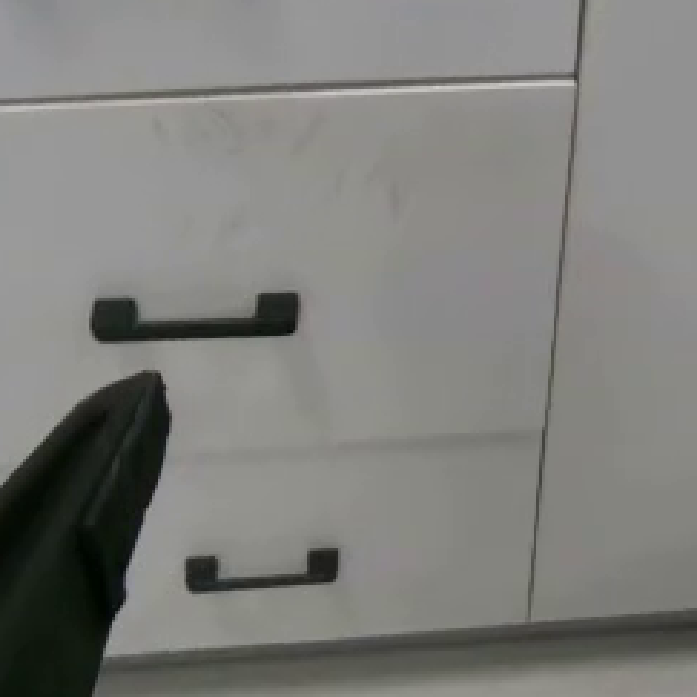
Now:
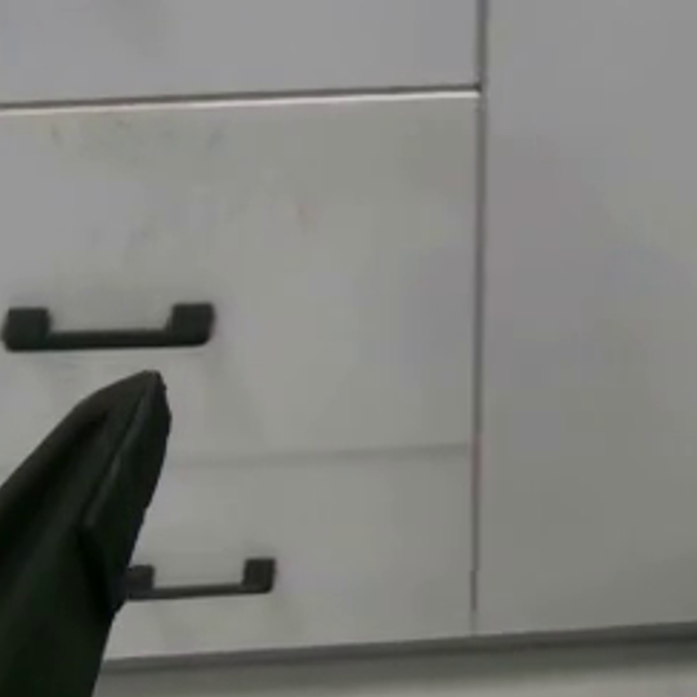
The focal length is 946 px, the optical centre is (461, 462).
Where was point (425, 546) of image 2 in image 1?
[487, 534]
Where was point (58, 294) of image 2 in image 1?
[145, 284]
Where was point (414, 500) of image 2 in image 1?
[479, 488]
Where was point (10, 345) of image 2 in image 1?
[97, 336]
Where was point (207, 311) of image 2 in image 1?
[294, 300]
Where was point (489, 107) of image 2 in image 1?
[581, 97]
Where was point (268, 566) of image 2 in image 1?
[331, 556]
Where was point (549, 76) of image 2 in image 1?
[641, 66]
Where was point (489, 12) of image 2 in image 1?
[588, 4]
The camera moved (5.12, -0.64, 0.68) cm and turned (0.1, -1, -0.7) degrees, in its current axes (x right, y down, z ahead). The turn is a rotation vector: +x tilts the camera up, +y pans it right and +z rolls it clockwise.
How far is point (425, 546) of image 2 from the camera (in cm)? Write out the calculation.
In image 1: (487, 534)
Lens distortion: small
With the camera's turn undone = (487, 534) rotated by (-0.1, 1, 0.7) degrees = (503, 536)
Shift in x = 503 - 425 = 78 px
Pixels from centre = 503 - 461 = 42 px
Depth = (focal length · move right - pixels from centre · move ahead) / shift = (946 · 5.12 - 42 · 0.68) / 78 = (4843.52 - 28.56) / 78 = 4814.96 / 78 = 61.7 cm
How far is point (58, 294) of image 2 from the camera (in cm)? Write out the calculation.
In image 1: (145, 284)
Lens distortion: small
With the camera's turn undone = (145, 284) rotated by (-0.1, 1, 0.7) degrees = (166, 283)
Shift in x = 166 - 58 = 108 px
Pixels from centre = 166 - 461 = -295 px
Depth = (focal length · move right - pixels from centre · move ahead) / shift = (946 · 5.12 - (-295) · 0.68) / 108 = (4843.52 - (-200.6)) / 108 = 5044.12 / 108 = 46.7 cm
